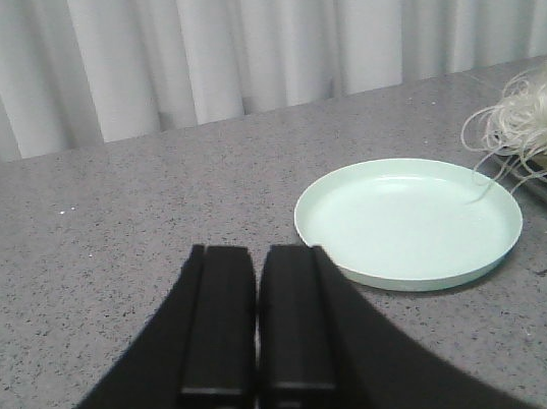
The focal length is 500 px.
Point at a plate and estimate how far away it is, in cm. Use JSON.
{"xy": [402, 223], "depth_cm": 44.0}
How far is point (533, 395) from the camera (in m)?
0.284
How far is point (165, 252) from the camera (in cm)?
45.6
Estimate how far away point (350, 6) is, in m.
0.722
